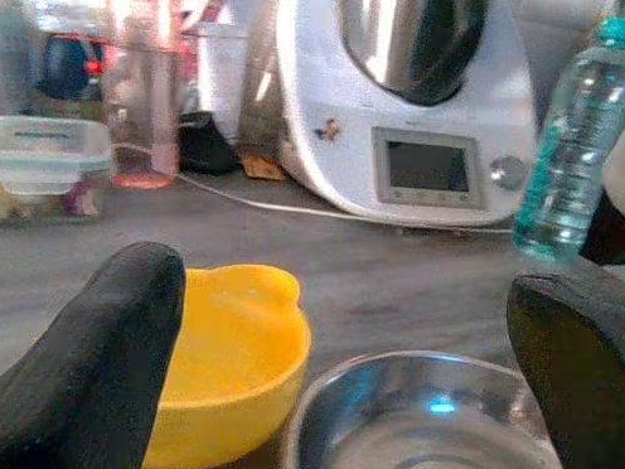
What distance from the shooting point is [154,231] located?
1.432 ft

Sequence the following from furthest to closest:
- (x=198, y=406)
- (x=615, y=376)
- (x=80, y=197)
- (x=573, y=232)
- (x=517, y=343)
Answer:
(x=573, y=232) → (x=80, y=197) → (x=198, y=406) → (x=517, y=343) → (x=615, y=376)

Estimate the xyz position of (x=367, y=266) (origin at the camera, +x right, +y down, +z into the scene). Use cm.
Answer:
(4.6, 2.8, 43.5)

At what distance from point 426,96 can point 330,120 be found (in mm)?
112

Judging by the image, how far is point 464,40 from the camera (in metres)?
0.487

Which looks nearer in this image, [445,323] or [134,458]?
[134,458]

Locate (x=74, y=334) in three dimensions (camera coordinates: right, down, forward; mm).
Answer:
(-31, 13, 66)

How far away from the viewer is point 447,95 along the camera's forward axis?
0.574 metres

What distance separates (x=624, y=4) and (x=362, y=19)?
1.527 feet

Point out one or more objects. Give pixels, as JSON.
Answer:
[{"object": "water bottle", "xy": [571, 136]}]

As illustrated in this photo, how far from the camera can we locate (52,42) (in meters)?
0.570

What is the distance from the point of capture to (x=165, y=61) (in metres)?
0.518

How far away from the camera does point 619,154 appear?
0.480 meters

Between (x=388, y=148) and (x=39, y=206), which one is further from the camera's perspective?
(x=388, y=148)

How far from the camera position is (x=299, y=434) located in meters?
0.203

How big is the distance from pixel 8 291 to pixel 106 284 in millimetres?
293

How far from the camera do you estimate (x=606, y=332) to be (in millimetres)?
73

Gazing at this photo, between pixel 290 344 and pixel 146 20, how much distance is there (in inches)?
15.35
